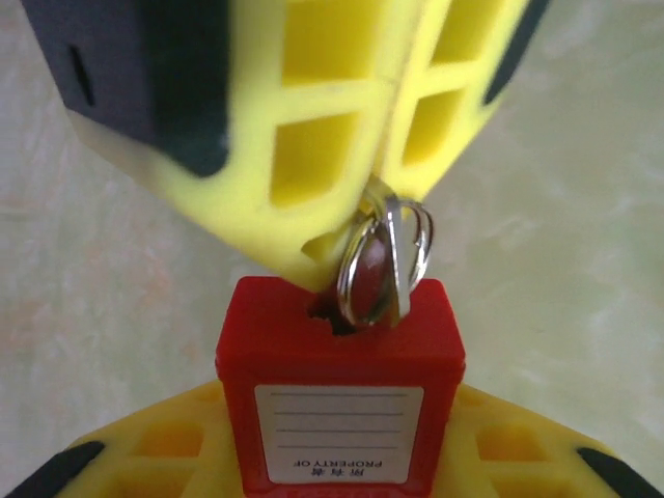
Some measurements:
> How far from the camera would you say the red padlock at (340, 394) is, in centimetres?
6.2
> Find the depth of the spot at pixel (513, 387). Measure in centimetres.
15.8
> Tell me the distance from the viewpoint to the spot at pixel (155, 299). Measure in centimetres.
25.8
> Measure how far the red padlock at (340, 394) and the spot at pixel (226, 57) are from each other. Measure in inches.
2.0
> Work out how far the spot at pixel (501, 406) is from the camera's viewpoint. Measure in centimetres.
7.3
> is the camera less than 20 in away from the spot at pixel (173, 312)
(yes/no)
Yes.
